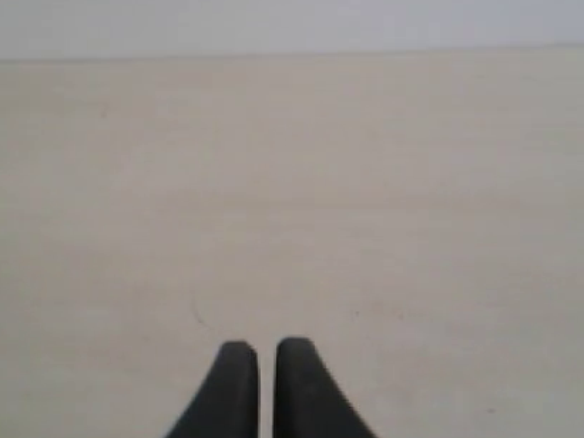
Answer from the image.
Between point (257, 164) and point (510, 56), the greater distance from the camera belongs to point (510, 56).
The distance between the camera and point (116, 73) comes out to six hundred fifty-six millimetres.
The depth of point (120, 118) is five hundred eighty-two millimetres.
The z-distance from the camera to point (87, 194) is four hundred ninety-three millimetres.
Point (257, 164) and point (277, 108) are eighty-four millimetres apart.
The distance between the lens and point (277, 108) is five hundred seventy-five millimetres.
The depth at point (479, 147) is five hundred six millimetres.
